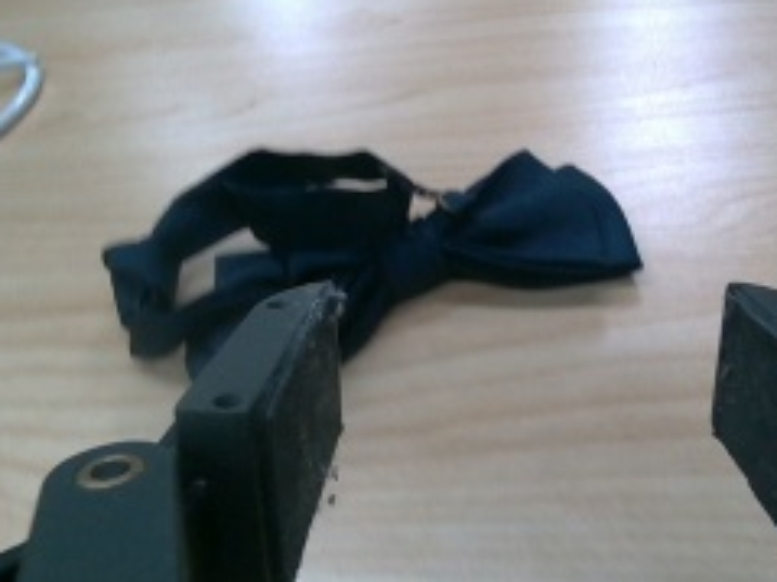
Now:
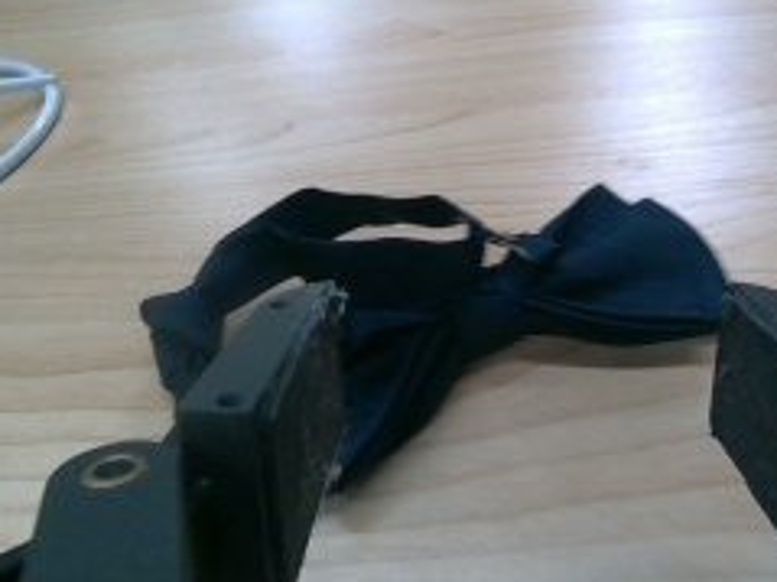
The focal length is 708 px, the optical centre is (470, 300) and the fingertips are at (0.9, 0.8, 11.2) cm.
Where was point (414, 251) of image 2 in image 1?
[347, 202]
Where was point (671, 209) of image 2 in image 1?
[589, 174]
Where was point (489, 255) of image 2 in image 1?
[415, 207]
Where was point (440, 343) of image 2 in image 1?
[367, 282]
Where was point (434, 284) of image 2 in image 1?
[362, 230]
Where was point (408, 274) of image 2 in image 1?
[339, 222]
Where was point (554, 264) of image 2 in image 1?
[473, 216]
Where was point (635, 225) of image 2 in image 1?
[554, 186]
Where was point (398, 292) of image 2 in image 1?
[330, 237]
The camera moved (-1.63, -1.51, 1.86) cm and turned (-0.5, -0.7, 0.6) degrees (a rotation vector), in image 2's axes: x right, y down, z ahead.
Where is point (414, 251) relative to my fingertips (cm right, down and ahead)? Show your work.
Match in image 1: (347, 202)
Lens distortion: small
Without the rotation = (347, 202) rotated by (0.5, 0.7, -0.6) degrees = (355, 197)
Disparity in x = 355 − 414 = -59 px
Pixels from centre = 355 − 470 = -115 px
Depth = (focal length × move right − pixels from centre × move ahead) / disparity = (708 × (-1.63) − (-115) × 1.86) / (-59) = (-1154.04 − (-213.9)) / (-59) = -940.14 / (-59) = 15.9 cm
Right of the camera = (x − centre x) × depth / focal length = (414 − 470) × 15.9 / 708 = -1.3 cm
Down from the camera = (y − centre y) × depth / focal length = (251 − 300) × 15.9 / 708 = -1.1 cm
From the fingertips = (right, down, depth) − fingertips = (-1.3, -1.1, 15.9) − (0.9, 0.8, 11.2) = (-2.2, -1.9, 4.7) cm
If I closed now, would that point be between the fingertips? no
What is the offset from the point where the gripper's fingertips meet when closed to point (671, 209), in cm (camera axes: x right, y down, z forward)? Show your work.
Match in image 1: (589, 174)
Lens distortion: small
Without the rotation = (589, 174) rotated by (0.5, 0.7, -0.6) degrees = (597, 166)
Disparity in x = 597 − 671 = -74 px
Pixels from centre = 597 − 470 = 127 px
Depth = (focal length × move right − pixels from centre × move ahead) / disparity = (708 × (-1.63) − 127 × 1.86) / (-74) = (-1154.04 − 236.22) / (-74) = -1390.26 / (-74) = 18.8 cm
Right of the camera = (x − centre x) × depth / focal length = (671 − 470) × 18.8 / 708 = 5.3 cm
Down from the camera = (y − centre y) × depth / focal length = (209 − 300) × 18.8 / 708 = -2.4 cm
From the fingertips = (right, down, depth) − fingertips = (5.3, -2.4, 18.8) − (0.9, 0.8, 11.2) = (4.4, -3.2, 7.6) cm
If I closed now, would that point be between the fingertips? no
